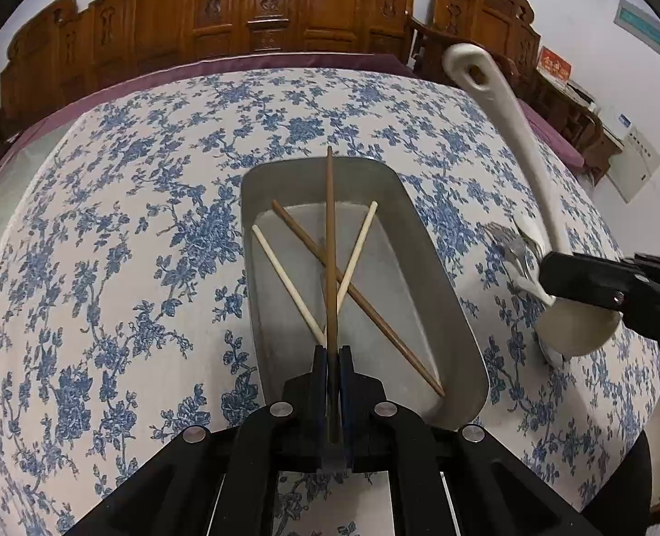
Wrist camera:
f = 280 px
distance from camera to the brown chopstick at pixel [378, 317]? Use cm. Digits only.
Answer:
20.2
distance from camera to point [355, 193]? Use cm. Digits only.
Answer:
25.1
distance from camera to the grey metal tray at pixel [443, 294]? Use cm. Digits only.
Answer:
17.6
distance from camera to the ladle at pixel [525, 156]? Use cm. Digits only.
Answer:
7.9
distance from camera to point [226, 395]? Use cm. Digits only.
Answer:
16.3
